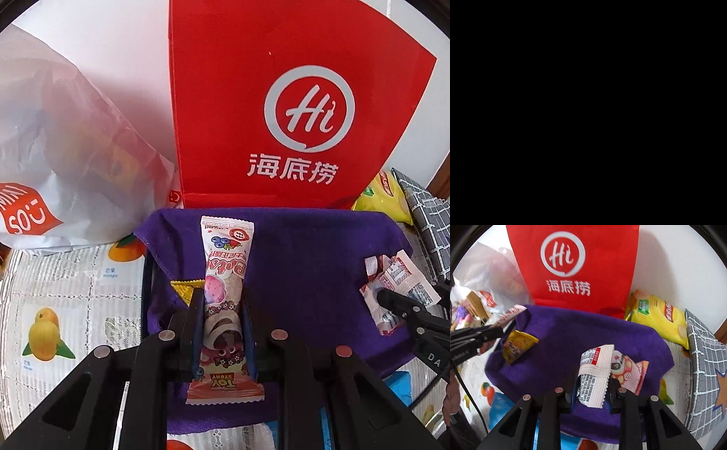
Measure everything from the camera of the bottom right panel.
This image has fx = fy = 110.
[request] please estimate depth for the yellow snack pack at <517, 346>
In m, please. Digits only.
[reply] 0.173
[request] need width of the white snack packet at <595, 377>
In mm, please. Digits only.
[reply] 28
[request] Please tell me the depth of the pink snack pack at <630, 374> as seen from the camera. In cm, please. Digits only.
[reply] 13.2
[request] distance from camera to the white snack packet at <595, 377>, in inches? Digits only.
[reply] 3.5
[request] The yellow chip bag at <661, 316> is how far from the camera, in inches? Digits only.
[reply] 7.6
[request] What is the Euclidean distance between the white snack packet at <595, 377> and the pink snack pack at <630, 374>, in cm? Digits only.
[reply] 6.6
